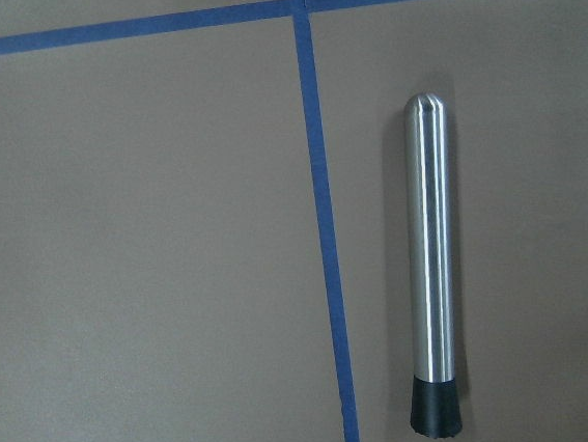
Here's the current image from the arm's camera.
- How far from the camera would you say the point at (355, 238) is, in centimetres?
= 30.6
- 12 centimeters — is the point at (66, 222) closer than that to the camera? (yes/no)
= No.
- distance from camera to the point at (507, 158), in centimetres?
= 30.1
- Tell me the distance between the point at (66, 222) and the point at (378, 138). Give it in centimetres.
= 20.0
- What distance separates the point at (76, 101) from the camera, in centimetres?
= 29.0
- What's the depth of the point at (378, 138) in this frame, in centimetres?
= 29.8
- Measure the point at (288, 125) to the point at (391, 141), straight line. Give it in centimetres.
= 6.4
